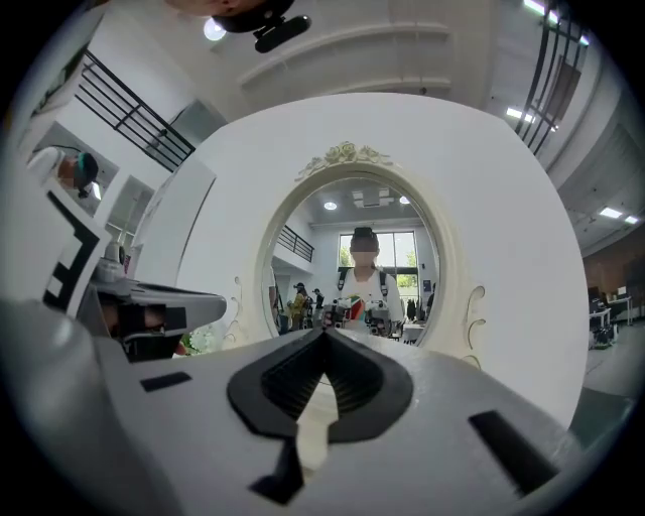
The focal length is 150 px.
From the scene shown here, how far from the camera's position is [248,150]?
79.5 centimetres

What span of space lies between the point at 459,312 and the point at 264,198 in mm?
635

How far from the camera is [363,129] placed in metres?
0.489

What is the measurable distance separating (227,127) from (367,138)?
2321 millimetres

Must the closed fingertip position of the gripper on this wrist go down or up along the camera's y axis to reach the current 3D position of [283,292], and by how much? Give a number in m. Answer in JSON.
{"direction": "down", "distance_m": 0.054}

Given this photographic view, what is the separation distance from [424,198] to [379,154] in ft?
0.605

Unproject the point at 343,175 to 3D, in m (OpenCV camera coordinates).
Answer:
(0.060, -0.250, 0.452)

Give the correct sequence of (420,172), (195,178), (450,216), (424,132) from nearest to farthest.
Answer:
(450,216) < (420,172) < (424,132) < (195,178)

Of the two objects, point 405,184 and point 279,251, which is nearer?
point 405,184

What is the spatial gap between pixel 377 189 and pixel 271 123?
1.022 m

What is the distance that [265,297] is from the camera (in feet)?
1.321

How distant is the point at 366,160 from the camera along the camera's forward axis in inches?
15.24

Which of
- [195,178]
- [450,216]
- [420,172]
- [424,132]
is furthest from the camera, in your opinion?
[195,178]

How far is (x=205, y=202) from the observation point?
2.645 feet

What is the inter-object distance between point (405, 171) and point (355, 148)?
169 mm

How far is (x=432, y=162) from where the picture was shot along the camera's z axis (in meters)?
0.344

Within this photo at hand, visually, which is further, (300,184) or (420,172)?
(300,184)

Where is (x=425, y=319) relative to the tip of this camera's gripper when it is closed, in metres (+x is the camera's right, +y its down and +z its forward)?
(0.211, 0.080, 0.151)

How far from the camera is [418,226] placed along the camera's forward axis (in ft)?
1.087

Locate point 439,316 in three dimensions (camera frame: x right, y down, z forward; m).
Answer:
(0.210, 0.114, 0.225)

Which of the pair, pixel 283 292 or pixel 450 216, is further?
pixel 283 292

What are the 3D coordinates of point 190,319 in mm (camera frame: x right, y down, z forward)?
(-115, 57, 100)

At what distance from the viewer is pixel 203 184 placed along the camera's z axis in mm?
817

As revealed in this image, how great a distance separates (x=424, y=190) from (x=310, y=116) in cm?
79.3

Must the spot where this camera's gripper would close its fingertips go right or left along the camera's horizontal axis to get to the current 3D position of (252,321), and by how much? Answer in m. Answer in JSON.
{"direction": "left", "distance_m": 0.180}

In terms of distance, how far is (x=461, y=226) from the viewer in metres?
0.260

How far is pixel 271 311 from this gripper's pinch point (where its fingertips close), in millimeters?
328
